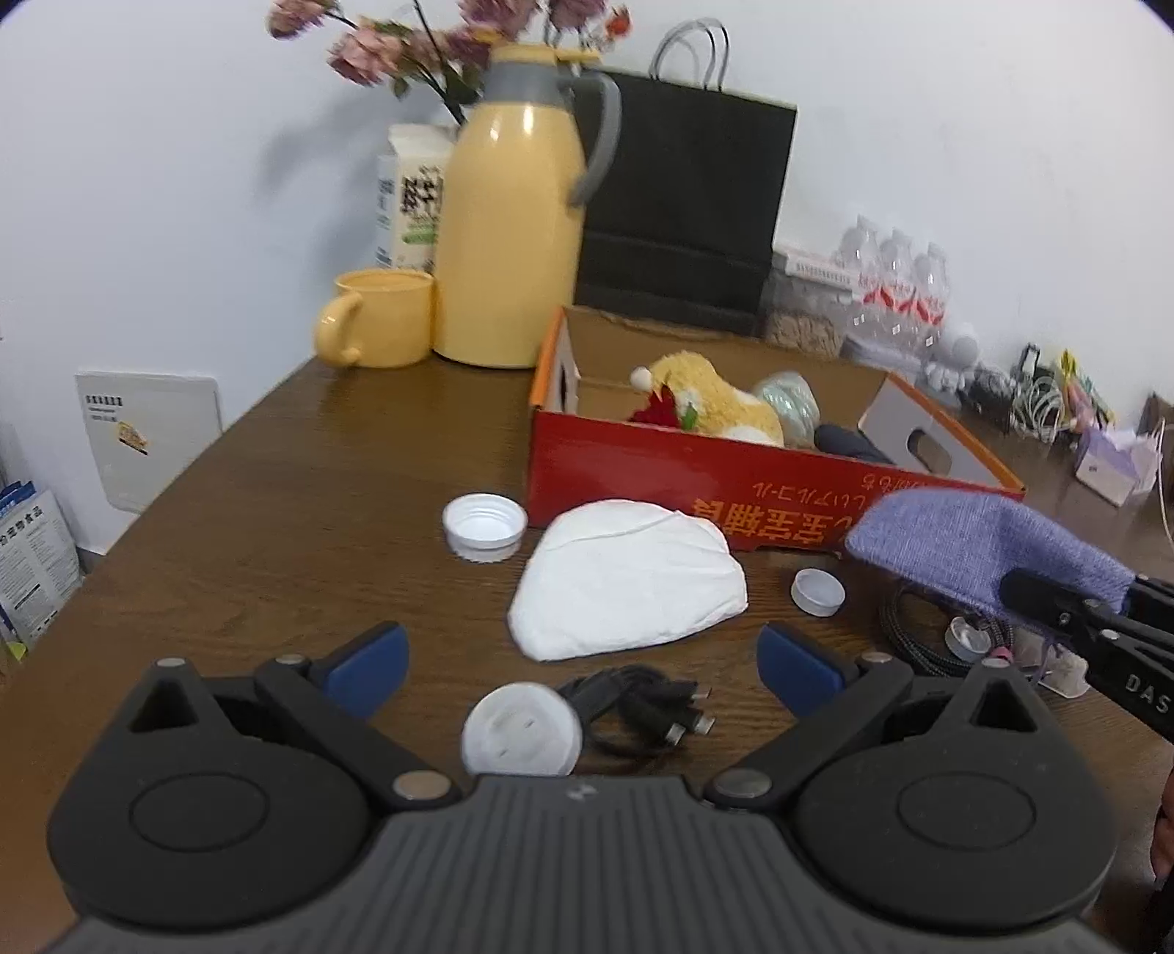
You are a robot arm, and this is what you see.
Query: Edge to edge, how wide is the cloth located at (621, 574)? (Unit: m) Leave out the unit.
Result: 0.105
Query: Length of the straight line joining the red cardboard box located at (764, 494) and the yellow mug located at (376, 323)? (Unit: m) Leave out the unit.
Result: 0.359
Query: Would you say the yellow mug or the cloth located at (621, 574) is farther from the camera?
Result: yellow mug
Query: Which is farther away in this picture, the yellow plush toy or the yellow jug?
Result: yellow jug
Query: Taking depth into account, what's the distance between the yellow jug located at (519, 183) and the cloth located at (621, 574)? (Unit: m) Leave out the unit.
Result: 0.351
